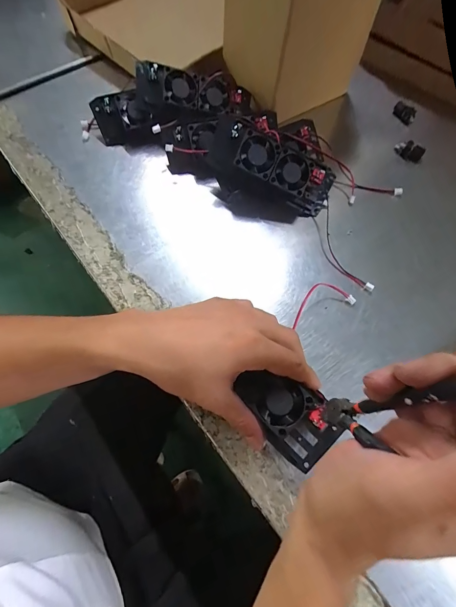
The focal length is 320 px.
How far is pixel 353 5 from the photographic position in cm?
33.1

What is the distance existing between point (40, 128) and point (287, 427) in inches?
18.03

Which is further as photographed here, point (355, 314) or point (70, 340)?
point (355, 314)

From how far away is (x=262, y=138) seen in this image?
32.5 cm

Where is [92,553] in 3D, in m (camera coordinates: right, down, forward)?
(-0.146, 0.269, 0.340)

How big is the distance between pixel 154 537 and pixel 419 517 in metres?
0.443

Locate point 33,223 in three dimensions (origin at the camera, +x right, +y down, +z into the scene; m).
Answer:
(-0.813, -0.335, 1.320)

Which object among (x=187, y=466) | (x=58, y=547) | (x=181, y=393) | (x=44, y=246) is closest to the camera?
(x=181, y=393)

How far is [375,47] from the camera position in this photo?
47.5cm

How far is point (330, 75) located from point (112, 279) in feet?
1.212

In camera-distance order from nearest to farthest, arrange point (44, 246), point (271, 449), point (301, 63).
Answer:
point (271, 449) → point (301, 63) → point (44, 246)

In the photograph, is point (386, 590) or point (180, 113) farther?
point (180, 113)

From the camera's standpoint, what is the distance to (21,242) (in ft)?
4.593

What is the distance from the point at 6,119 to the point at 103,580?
0.549m

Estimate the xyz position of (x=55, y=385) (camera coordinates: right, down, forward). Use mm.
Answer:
(-144, 69, 264)

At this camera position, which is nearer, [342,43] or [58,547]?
[58,547]

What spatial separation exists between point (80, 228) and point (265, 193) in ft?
0.681

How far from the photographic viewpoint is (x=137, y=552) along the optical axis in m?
0.421

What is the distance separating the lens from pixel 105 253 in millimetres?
334

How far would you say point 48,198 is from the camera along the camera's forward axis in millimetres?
357

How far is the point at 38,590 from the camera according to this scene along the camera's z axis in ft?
0.852

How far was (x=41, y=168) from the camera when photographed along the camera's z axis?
376 millimetres

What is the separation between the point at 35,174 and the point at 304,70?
13.39 inches
